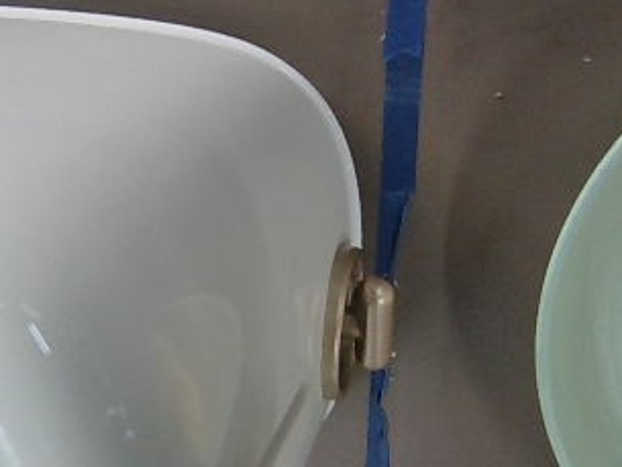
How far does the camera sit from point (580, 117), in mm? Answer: 254
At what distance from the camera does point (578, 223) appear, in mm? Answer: 240
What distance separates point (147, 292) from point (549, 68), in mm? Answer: 145
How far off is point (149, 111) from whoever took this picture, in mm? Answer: 186
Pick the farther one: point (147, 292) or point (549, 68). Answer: point (549, 68)
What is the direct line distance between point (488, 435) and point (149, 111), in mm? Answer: 166
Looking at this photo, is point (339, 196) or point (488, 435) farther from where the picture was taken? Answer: point (488, 435)
